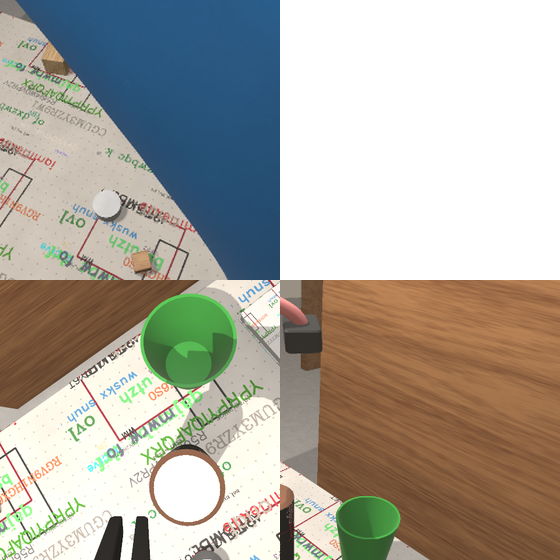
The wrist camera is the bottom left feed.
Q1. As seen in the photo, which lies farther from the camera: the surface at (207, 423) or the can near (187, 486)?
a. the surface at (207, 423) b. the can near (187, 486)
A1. a

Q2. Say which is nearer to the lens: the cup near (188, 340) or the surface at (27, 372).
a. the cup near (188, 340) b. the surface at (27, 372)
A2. a

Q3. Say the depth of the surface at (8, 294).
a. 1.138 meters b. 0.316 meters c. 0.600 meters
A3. c

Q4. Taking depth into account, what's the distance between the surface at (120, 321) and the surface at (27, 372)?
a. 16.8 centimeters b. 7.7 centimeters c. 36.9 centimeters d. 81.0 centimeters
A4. c

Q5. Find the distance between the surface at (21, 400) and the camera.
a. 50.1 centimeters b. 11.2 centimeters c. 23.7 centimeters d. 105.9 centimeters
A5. d

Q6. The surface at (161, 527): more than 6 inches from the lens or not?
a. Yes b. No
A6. a

